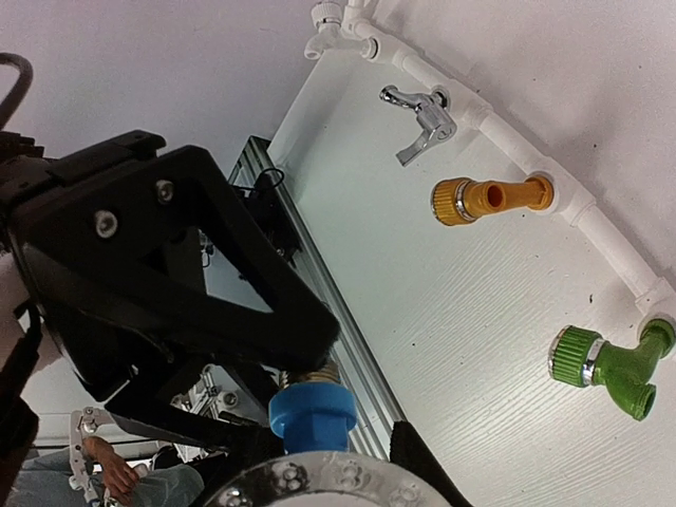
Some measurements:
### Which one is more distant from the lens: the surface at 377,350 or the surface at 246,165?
the surface at 246,165

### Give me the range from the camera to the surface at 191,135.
roughly 652 millimeters

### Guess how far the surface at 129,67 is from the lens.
roughly 492 millimeters

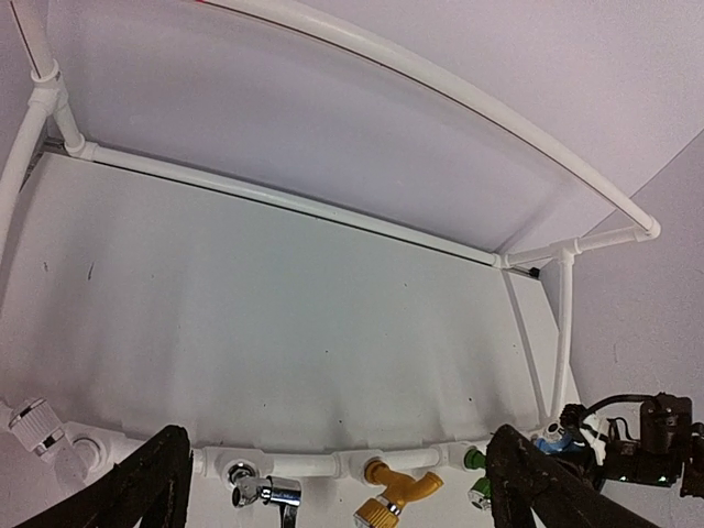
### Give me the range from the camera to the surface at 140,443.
roughly 309 millimeters

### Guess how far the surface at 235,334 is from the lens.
roughly 451 millimeters

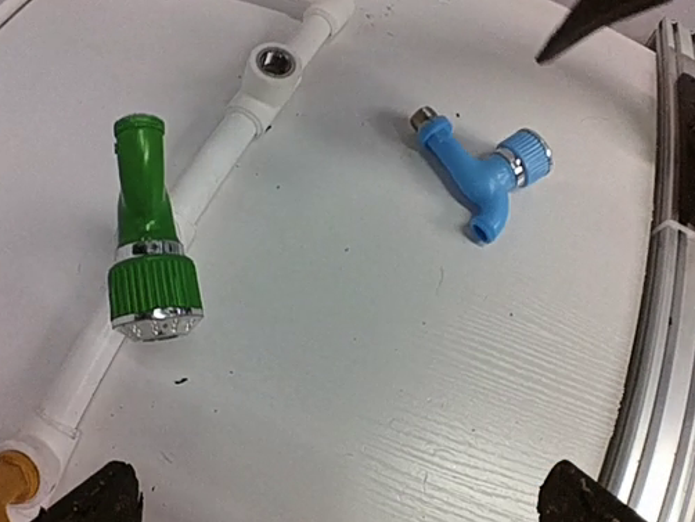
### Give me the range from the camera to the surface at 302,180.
roughly 327 millimeters

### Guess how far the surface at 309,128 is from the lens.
roughly 347 millimeters

